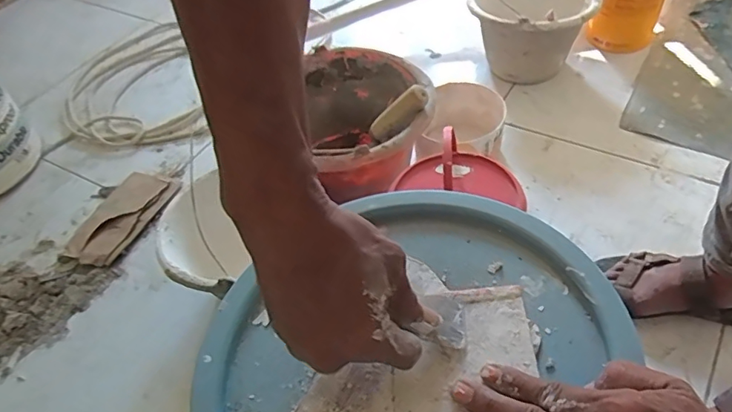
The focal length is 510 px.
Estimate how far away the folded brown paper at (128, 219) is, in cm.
96.4
